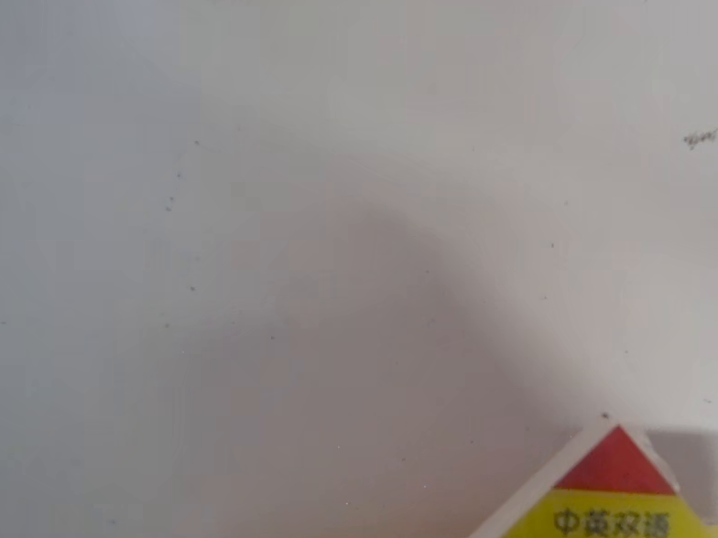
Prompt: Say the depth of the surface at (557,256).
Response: 152 millimetres

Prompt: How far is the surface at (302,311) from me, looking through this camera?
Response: 140 millimetres

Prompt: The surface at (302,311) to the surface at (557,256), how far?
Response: 64 millimetres

